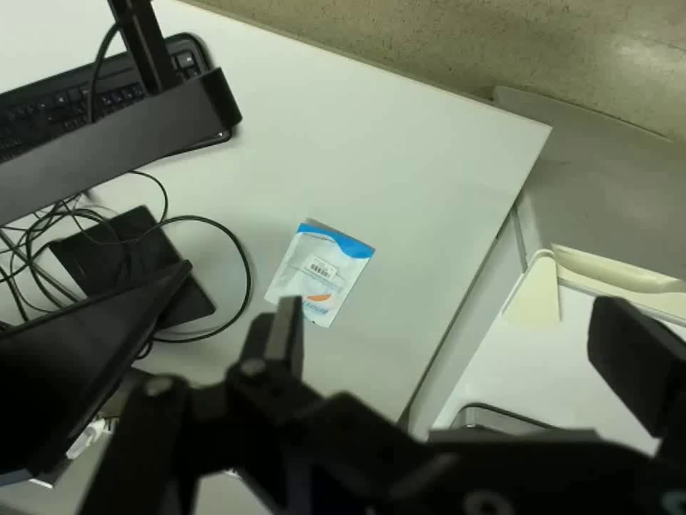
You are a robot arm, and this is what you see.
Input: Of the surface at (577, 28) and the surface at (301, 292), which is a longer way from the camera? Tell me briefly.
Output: The surface at (577, 28), by depth.
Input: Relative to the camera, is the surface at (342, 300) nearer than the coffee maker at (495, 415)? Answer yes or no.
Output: no
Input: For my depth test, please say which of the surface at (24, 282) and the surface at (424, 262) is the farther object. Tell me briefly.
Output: The farther one is the surface at (24, 282).
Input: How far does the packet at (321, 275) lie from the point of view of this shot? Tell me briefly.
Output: 36.9 inches or so.
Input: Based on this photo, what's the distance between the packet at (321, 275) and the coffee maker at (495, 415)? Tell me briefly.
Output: It comes to 14.6 inches.
